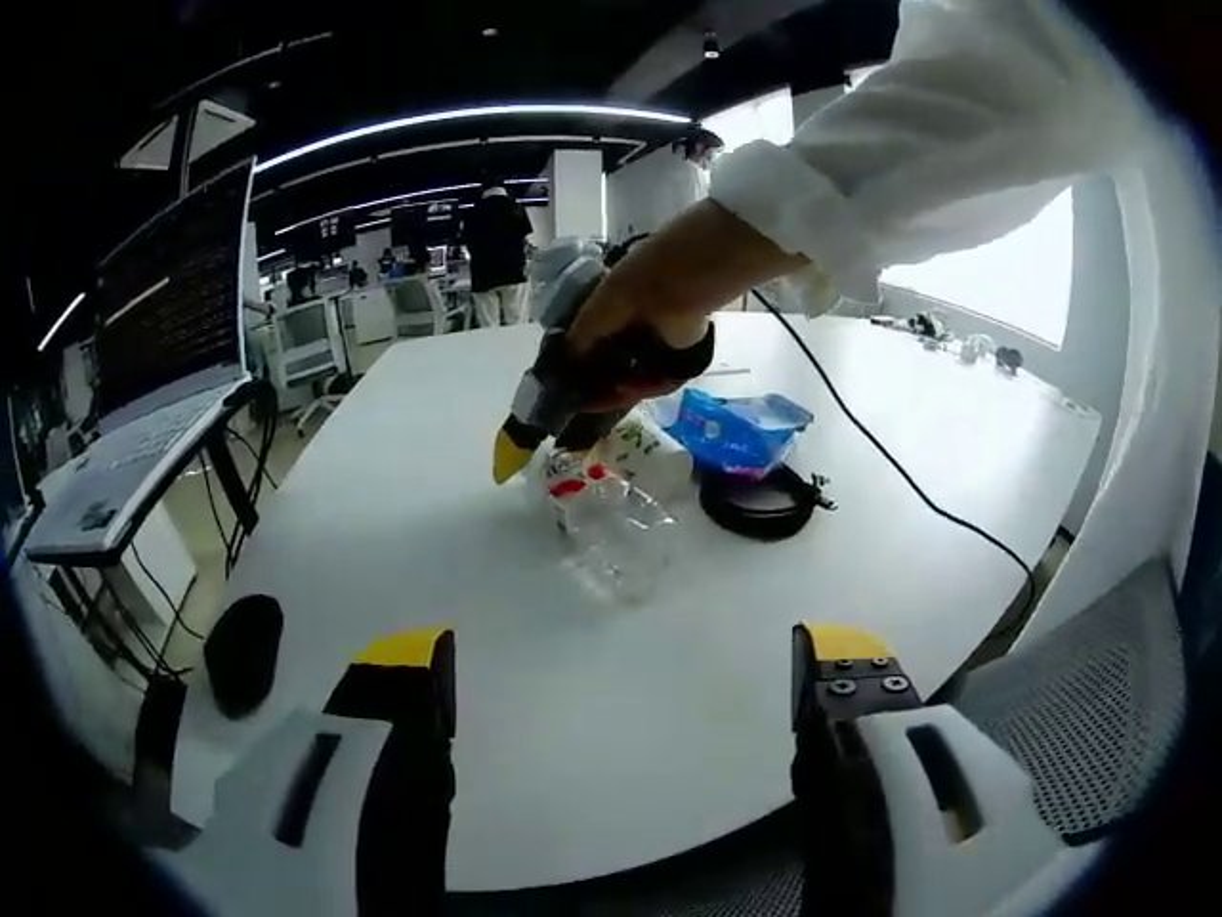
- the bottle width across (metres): 0.096
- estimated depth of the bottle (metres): 0.266
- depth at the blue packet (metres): 0.375
